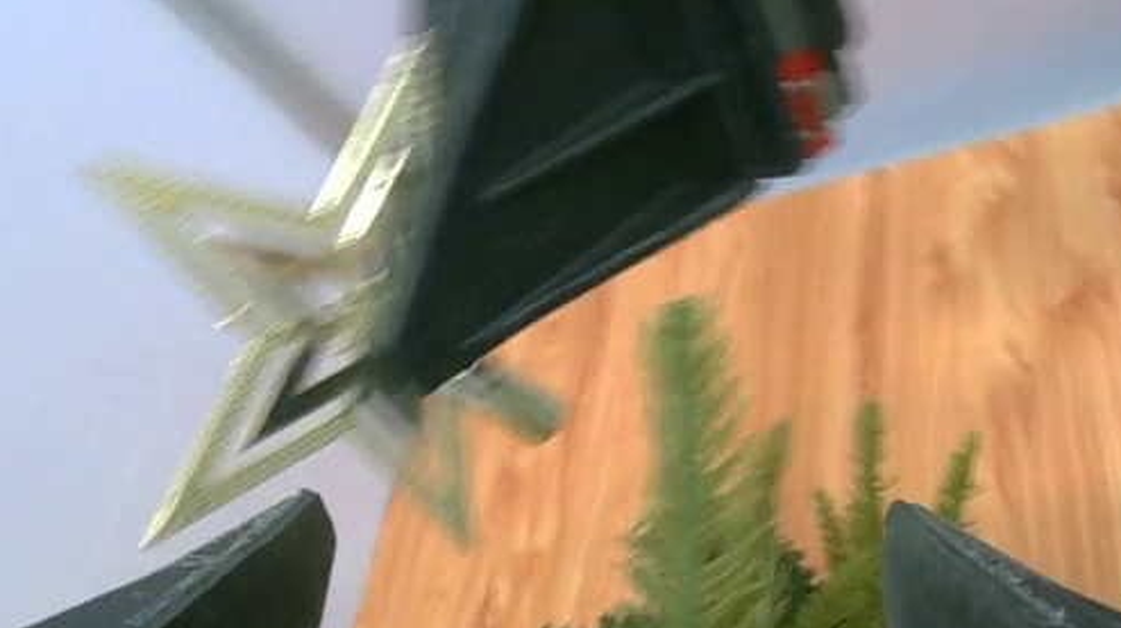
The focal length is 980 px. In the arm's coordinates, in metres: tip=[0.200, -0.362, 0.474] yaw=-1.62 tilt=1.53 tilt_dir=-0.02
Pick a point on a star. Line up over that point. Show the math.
Star: at (282, 264)
Going straight down, the gripper lands at: (716, 606)
Offset right in the image: about -0.034 m
Offset up in the image: about 0.036 m
Image right, in the arm's axes = (cos(yaw), sin(yaw)) = (cos(-1.62), sin(-1.62)) = (-0.049, -0.999)
Image up, in the arm's axes = (-sin(yaw), cos(yaw)) = (0.999, -0.049)
Move = offset right * image right + offset up * image up = -0.034 * (-0.049, -0.999) + 0.036 * (0.999, -0.049) = (0.038, 0.032) m
Goal = tip + move = (0.200, -0.362) + (0.038, 0.032) = (0.238, -0.330) m
Length of the move = sqrt(0.038^2 + 0.032^2) = 0.050 m
Lined up before the move (within 0.02 m)? 0.050 >= 0.02, so no
